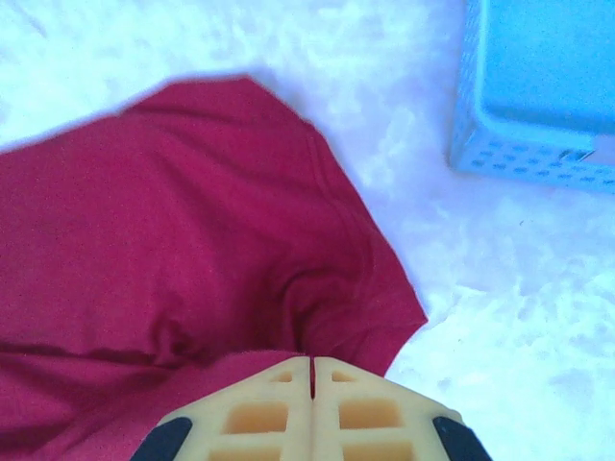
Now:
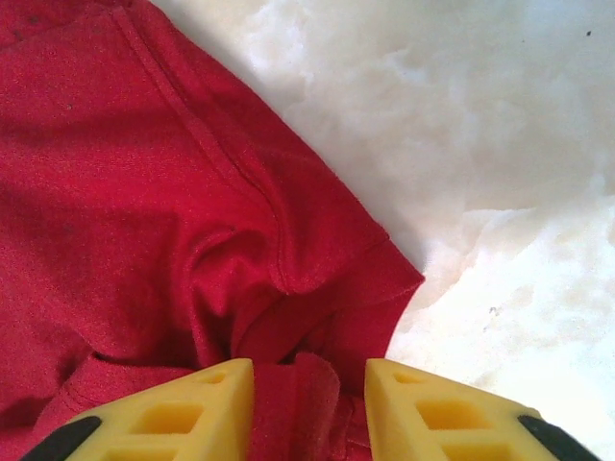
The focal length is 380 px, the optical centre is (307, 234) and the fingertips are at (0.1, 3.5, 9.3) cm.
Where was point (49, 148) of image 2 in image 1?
[240, 180]
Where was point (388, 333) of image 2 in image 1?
[400, 346]
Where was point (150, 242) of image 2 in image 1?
[270, 254]
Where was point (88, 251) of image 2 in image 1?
[236, 245]
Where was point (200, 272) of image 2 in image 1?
[297, 282]
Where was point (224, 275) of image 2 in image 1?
[311, 289]
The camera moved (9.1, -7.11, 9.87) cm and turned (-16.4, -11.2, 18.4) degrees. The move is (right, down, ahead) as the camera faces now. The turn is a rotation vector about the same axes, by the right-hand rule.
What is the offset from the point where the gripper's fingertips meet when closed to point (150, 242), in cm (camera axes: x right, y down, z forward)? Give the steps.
Same point in image 1: (270, 254)
Lens distortion: small
Corrected for the turn = (270, 254) rotated by (16.4, 11.2, -18.4) degrees = (334, 144)
Parallax in x = 334 - 150 = 184 px
Pixels from centre = 334 - 307 = 27 px
Depth = (focal length * move right - pixels from centre * move ahead) / parallax = (380 * 9.1 - 27 * 9.87) / 184 = (3458 - 266.49) / 184 = 3191.51 / 184 = 17.3 cm
Right of the camera = (x - centre x) * depth / focal length = (150 - 307) * 17.3 / 380 = -7.1 cm
Down from the camera = (y - centre y) * depth / focal length = (242 - 234) * 17.3 / 380 = 0.4 cm
Offset = (right, down, depth) - fingertips = (-7.1, 0.4, 17.3) - (0.1, 3.5, 9.3) = (-7.2, -3.1, 8.0) cm
If I closed now, would that point be between the fingertips? no
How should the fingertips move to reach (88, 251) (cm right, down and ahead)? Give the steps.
Same point in image 1: (236, 245)
Lens distortion: small
Corrected for the turn = (236, 245) rotated by (16.4, 11.2, -18.4) degrees = (299, 147)
Parallax in x = 299 - 88 = 211 px
Pixels from centre = 299 - 307 = -8 px
Depth = (focal length * move right - pixels from centre * move ahead) / parallax = (380 * 9.1 - (-8) * 9.87) / 211 = (3458 - (-78.96)) / 211 = 3536.96 / 211 = 16.8 cm
Right of the camera = (x - centre x) * depth / focal length = (88 - 307) * 16.8 / 380 = -9.7 cm
Down from the camera = (y - centre y) * depth / focal length = (251 - 234) * 16.8 / 380 = 0.8 cm
Offset = (right, down, depth) - fingertips = (-9.7, 0.8, 16.8) - (0.1, 3.5, 9.3) = (-9.8, -2.7, 7.5) cm
If I closed now, would that point be between the fingertips? no
